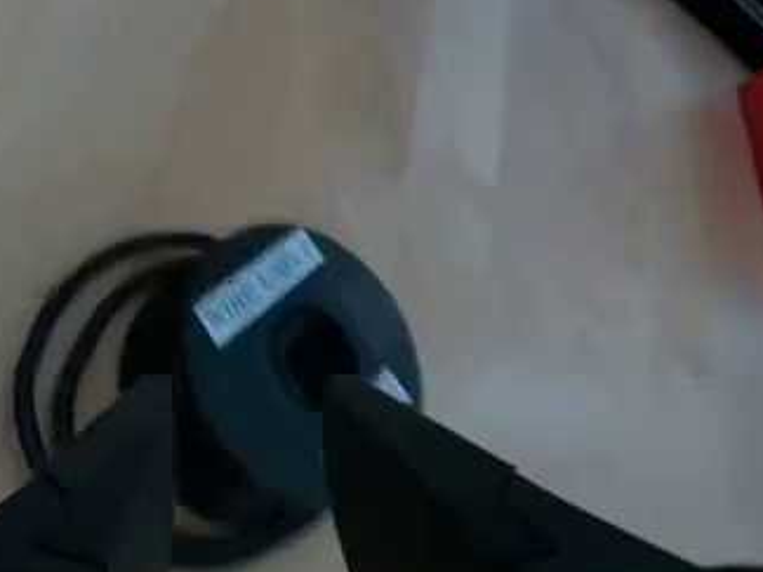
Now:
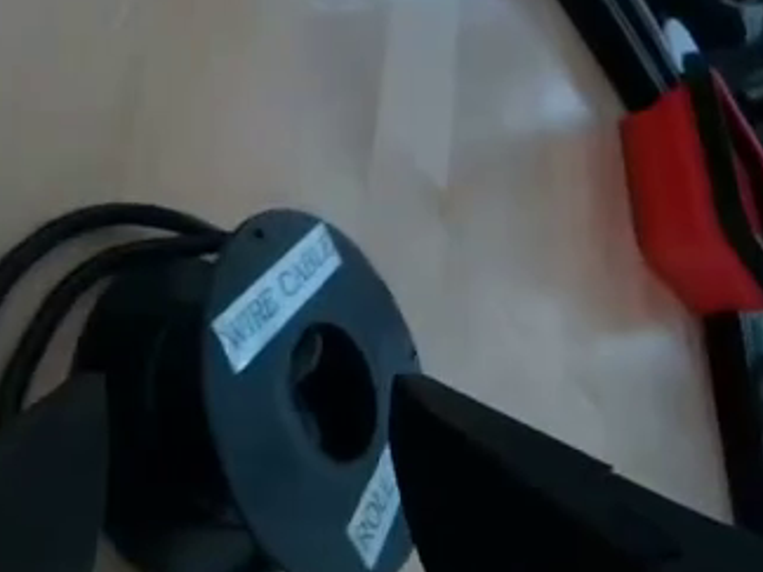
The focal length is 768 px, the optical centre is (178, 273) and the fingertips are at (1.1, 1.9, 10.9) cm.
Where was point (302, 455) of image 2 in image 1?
[283, 406]
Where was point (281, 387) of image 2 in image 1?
[266, 358]
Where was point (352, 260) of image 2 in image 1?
[336, 257]
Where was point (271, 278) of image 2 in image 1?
[251, 275]
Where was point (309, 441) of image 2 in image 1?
[292, 399]
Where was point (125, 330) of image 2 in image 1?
[154, 325]
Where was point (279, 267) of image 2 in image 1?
[258, 266]
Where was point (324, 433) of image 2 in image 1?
[305, 393]
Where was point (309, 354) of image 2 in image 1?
[292, 332]
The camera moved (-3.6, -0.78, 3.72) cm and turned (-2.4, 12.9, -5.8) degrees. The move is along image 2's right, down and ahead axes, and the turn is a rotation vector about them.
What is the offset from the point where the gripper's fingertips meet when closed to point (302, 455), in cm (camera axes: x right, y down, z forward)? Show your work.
In image 1: (283, 406)
Lens distortion: small
Without the rotation = (283, 406) rotated by (2.4, -12.9, 5.8) degrees = (97, 374)
Parallax in x = 97 - 302 = -205 px
Pixels from centre = 97 - 178 = -81 px
Depth = (focal length * move right - pixels from centre * move ahead) / parallax = (768 * (-3.6) - (-81) * 3.72) / (-205) = (-2764.8 - (-301.32)) / (-205) = -2463.48 / (-205) = 12.0 cm
Right of the camera = (x - centre x) * depth / focal length = (302 - 178) * 12.0 / 768 = 1.9 cm
Down from the camera = (y - centre y) * depth / focal length = (455 - 273) * 12.0 / 768 = 2.8 cm
From the fingertips = (right, down, depth) - fingertips = (1.9, 2.8, 12.0) - (1.1, 1.9, 10.9) = (0.8, 0.9, 1.1) cm
Is that point where the fingertips would close? maybe
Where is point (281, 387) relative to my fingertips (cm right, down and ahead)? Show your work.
In image 1: (266, 358)
Lens distortion: small
Without the rotation = (266, 358) rotated by (2.4, -12.9, 5.8) degrees = (85, 325)
Parallax in x = 85 - 281 = -196 px
Pixels from centre = 85 - 178 = -93 px
Depth = (focal length * move right - pixels from centre * move ahead) / parallax = (768 * (-3.6) - (-93) * 3.72) / (-196) = (-2764.8 - (-345.96)) / (-196) = -2418.84 / (-196) = 12.3 cm
Right of the camera = (x - centre x) * depth / focal length = (281 - 178) * 12.3 / 768 = 1.6 cm
Down from the camera = (y - centre y) * depth / focal length = (387 - 273) * 12.3 / 768 = 1.8 cm
From the fingertips = (right, down, depth) - fingertips = (1.6, 1.8, 12.3) - (1.1, 1.9, 10.9) = (0.5, -0.1, 1.4) cm
Is that point where the fingertips would close? maybe
